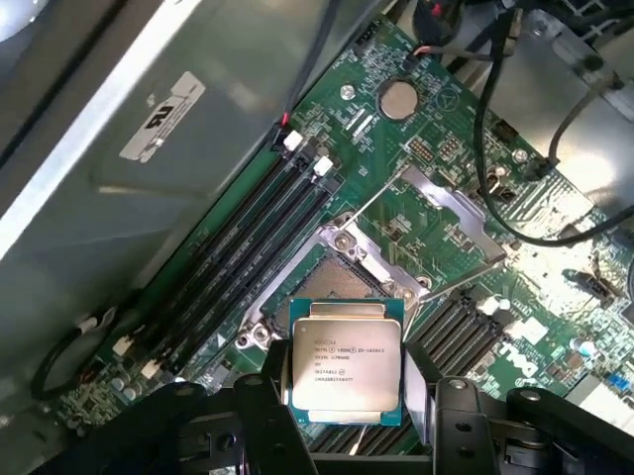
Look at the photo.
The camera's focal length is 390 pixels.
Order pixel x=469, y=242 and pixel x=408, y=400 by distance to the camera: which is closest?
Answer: pixel x=408, y=400
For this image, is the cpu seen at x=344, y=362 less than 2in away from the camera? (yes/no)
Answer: No
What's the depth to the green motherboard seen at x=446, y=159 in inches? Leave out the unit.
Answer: 8.6
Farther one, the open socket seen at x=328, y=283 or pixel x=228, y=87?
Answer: open socket seen at x=328, y=283
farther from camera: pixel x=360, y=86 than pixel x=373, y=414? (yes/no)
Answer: Yes
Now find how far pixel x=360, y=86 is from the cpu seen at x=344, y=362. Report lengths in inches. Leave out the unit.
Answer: 5.9
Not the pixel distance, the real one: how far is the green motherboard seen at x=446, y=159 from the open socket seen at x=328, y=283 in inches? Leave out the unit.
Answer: 3.8
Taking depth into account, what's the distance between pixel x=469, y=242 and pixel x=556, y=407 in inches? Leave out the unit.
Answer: 5.4
